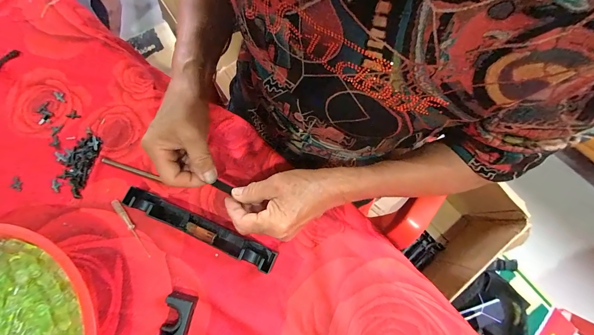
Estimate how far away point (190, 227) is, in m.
0.31
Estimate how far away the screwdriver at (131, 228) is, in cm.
33.5
